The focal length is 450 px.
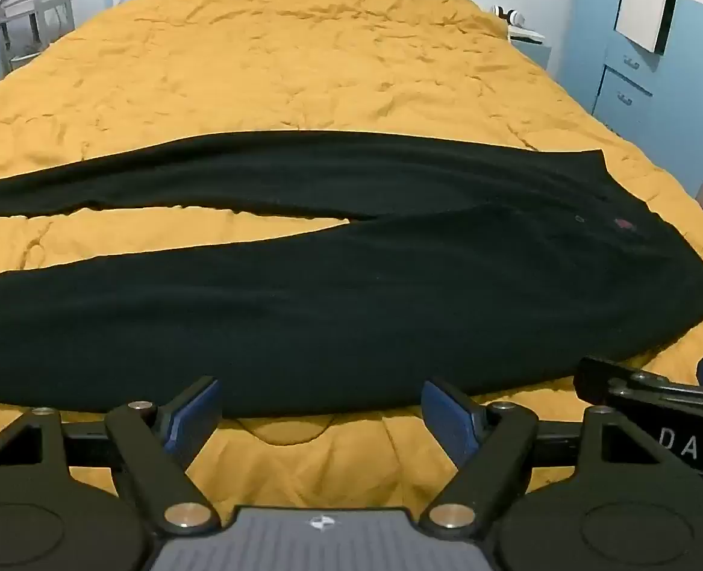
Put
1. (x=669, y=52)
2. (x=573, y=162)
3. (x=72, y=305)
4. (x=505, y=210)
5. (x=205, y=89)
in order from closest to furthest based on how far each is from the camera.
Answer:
1. (x=72, y=305)
2. (x=505, y=210)
3. (x=573, y=162)
4. (x=205, y=89)
5. (x=669, y=52)

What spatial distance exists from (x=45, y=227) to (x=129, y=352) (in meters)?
0.281

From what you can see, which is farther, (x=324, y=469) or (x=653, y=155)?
(x=653, y=155)

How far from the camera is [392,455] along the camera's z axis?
0.273 m

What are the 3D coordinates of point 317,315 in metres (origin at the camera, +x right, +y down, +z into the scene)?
(-0.026, 0.023, 0.339)

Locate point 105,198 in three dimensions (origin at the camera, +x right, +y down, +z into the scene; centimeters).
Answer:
(-30.2, -10.7, 48.7)

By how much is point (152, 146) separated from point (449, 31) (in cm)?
113.1

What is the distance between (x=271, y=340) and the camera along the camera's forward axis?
31.4cm

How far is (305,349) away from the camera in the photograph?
1.016ft

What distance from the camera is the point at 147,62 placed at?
36.60 inches

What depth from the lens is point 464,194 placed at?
51.6cm

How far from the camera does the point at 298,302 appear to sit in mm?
350

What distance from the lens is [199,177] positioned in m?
0.535

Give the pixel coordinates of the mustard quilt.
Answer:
(294,56)

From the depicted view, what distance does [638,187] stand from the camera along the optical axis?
1.927 feet

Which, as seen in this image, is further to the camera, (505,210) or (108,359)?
(505,210)

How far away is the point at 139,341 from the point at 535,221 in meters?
0.401

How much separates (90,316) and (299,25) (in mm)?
1226
